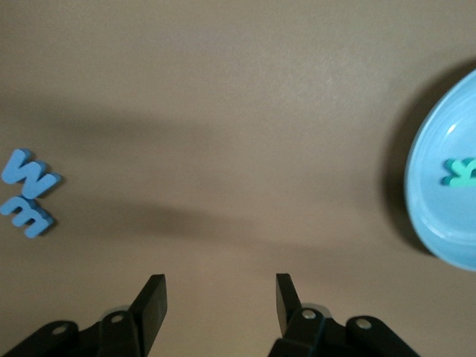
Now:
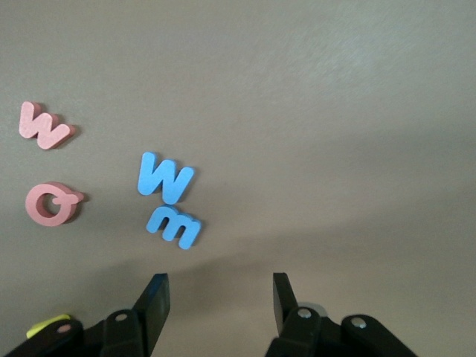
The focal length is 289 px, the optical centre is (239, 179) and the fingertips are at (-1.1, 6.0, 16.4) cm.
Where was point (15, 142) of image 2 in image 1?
out of view
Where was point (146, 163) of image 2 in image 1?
[15, 158]
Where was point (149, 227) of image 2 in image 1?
[2, 209]
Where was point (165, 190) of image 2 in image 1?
[26, 186]
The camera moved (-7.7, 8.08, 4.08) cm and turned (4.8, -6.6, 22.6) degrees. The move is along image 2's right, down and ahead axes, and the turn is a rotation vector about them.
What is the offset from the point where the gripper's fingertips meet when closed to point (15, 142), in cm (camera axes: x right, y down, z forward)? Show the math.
Same point in image 1: out of view, so can't triangulate
Depth by eye ≈ 21.1 cm
Right of the camera ≈ -16.5 cm
Down from the camera ≈ -2.8 cm
From the fingertips = (right, down, depth) - fingertips = (-16.5, -2.8, 21.1) - (-1.1, 6.0, 16.4) = (-15.4, -8.8, 4.7) cm
Between the fingers? no
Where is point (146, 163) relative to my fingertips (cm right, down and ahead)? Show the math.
Same point in image 1: (15, 158)
Lens distortion: small
Corrected for the turn = (15, 158) rotated by (-4.8, 6.6, -22.6) degrees = (75, 258)
Disparity in y = 258 - 163 = 95 px
Pixels from centre = 258 - 179 = 79 px
Depth = (focal length · move down - pixels from centre · move ahead) / disparity = (289 · 8.08 - 79 · 4.08) / 95 = (2335.12 - 322.32) / 95 = 2012.8 / 95 = 21.2 cm
Right of the camera = (x - centre x) · depth / focal length = (146 - 239) · 21.2 / 289 = -6.8 cm
Down from the camera = (y - centre y) · depth / focal length = (163 - 179) · 21.2 / 289 = -1.2 cm
From the fingertips = (right, down, depth) - fingertips = (-6.8, -1.2, 21.2) - (-1.1, 6.0, 16.4) = (-5.7, -7.2, 4.8) cm
Between the fingers? no
